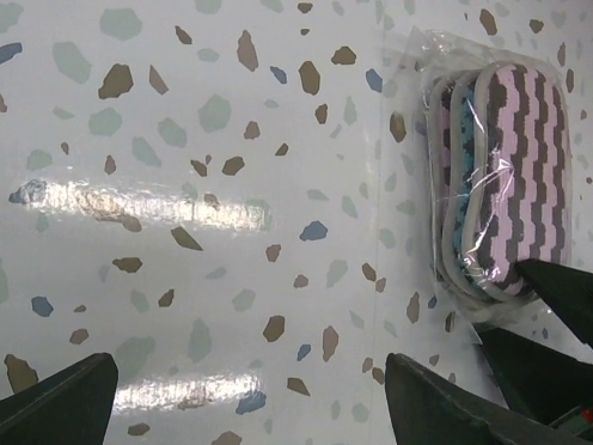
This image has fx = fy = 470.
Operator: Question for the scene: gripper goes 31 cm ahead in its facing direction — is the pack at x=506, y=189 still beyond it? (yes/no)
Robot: no
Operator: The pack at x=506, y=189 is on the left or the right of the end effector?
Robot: right
